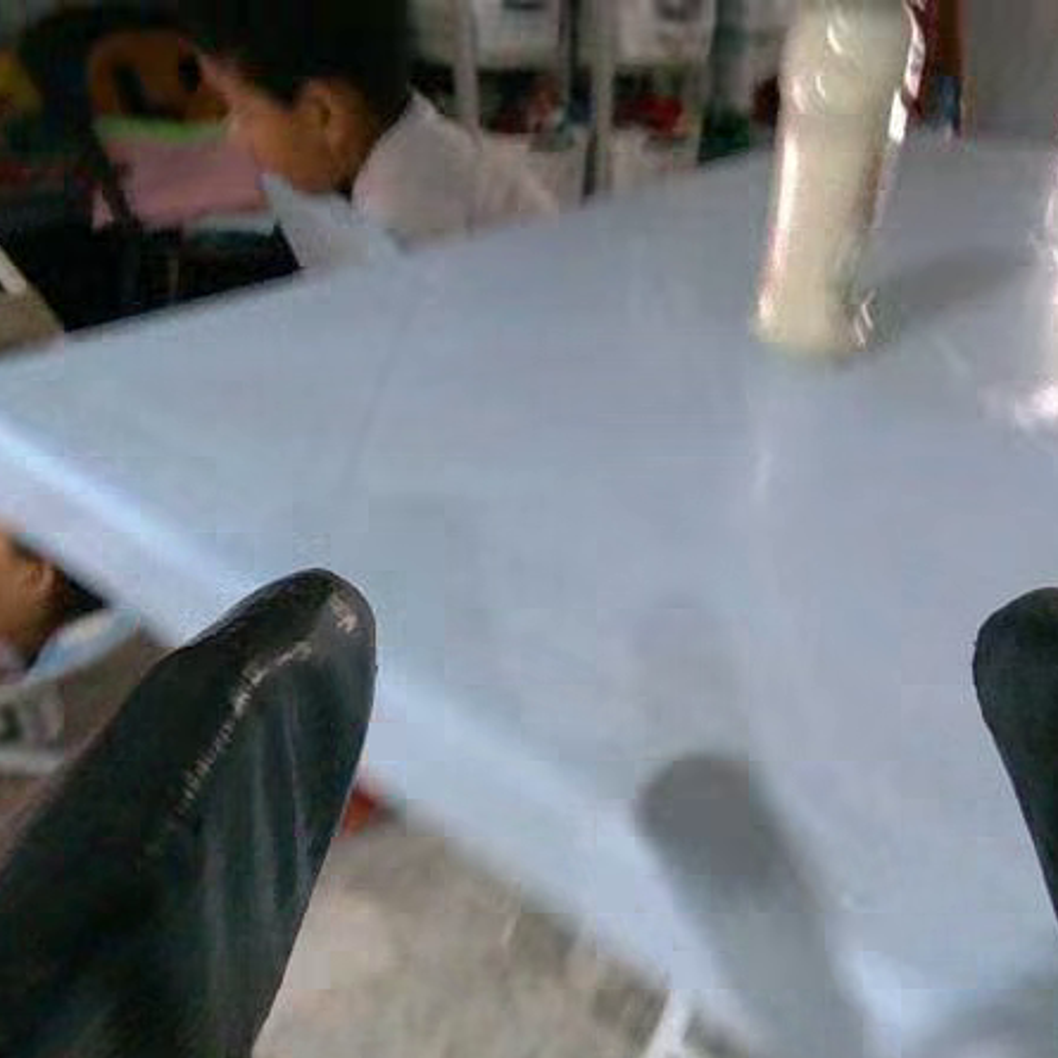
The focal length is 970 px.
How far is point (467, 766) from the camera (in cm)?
19.1
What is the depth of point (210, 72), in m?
0.860
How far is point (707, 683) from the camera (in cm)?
20.0
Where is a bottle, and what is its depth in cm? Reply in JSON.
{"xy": [852, 58], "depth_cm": 29.9}
